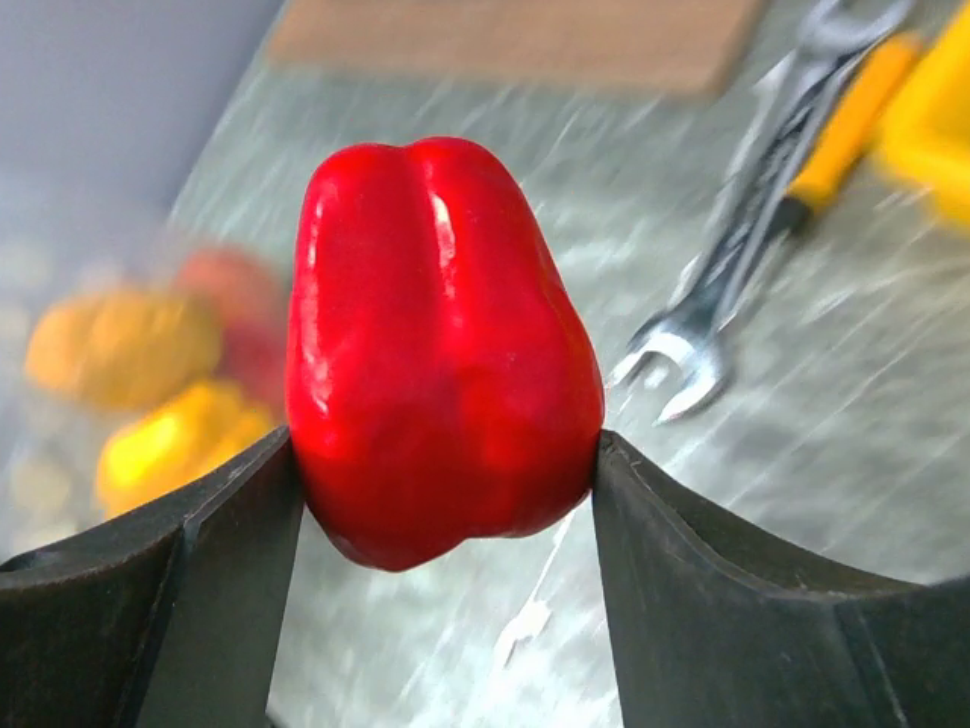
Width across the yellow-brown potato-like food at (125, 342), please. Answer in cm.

Looks like 6.0 cm.

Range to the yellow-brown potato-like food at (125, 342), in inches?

Approximately 12.3 in.

